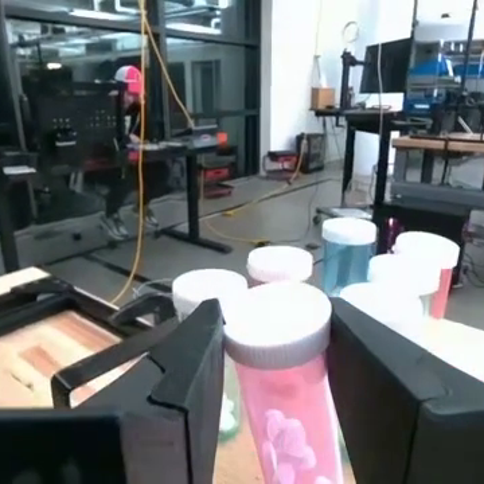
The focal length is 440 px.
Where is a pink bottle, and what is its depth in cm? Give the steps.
Location: (278, 313)
Opposite edges: (241, 387), (327, 381)
Size in the image = √((327 − 241)² + (387 − 381)²) = 86 px
True size ≈ 1.9 cm
Distance = focal length × true size ÷ size in the image = 440 × 1.9 ÷ 86 = 9.7 cm
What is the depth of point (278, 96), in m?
5.06
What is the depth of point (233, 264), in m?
2.96
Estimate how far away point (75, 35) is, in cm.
366.1
